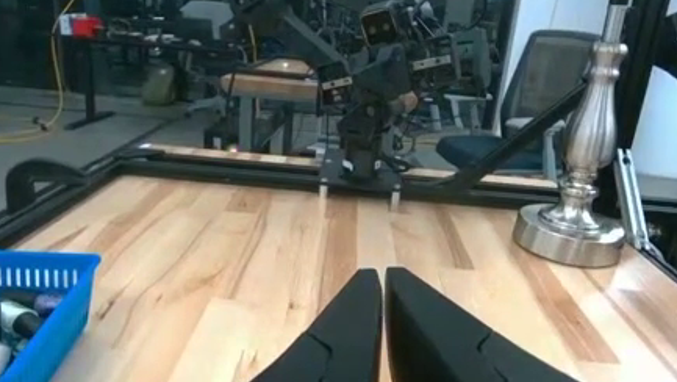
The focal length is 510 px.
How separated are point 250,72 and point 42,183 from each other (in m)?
1.614

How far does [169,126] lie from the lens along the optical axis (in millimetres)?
4738

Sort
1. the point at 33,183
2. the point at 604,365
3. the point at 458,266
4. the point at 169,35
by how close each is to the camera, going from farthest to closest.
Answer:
the point at 169,35 > the point at 33,183 > the point at 458,266 > the point at 604,365

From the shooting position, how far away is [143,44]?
4.665m

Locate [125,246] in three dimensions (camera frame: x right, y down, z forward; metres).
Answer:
(-0.231, 0.061, 0.549)

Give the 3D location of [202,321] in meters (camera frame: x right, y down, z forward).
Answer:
(-0.116, 0.111, 0.429)

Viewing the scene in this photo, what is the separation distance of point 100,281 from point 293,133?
261.4 centimetres

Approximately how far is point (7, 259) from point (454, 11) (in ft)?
1.880

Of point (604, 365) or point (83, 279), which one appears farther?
point (604, 365)

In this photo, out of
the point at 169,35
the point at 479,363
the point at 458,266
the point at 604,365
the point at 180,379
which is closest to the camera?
the point at 479,363

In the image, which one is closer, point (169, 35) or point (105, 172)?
point (105, 172)

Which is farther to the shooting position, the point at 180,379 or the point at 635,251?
the point at 635,251

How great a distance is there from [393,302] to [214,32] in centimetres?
497.6

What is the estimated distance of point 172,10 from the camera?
4790 mm

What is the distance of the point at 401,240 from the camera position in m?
0.627

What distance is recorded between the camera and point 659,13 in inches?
26.78

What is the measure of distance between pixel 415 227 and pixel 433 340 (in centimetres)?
60.6

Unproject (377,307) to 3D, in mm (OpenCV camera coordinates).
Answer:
(6, 19, 83)

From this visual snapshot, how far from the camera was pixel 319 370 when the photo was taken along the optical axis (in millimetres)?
63

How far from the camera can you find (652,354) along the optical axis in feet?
1.446

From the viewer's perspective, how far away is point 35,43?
4.839m

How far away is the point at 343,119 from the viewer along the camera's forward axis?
29.24 inches

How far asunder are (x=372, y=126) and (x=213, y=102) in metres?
4.836
